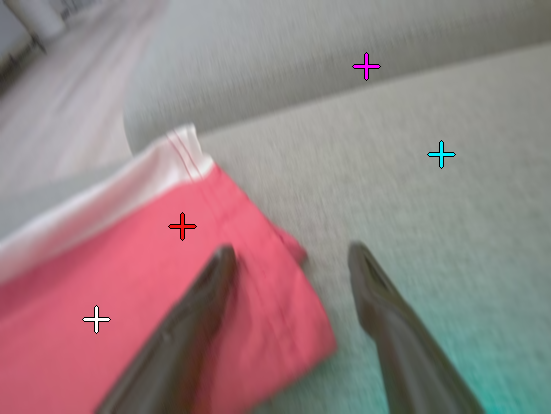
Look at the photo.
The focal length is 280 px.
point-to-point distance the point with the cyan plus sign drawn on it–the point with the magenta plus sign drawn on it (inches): 8.5
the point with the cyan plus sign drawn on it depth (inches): 5.3
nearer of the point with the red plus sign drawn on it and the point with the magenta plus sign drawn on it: point with the red plus sign drawn on it
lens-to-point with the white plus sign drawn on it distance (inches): 4.7
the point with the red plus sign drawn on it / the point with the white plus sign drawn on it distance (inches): 2.1
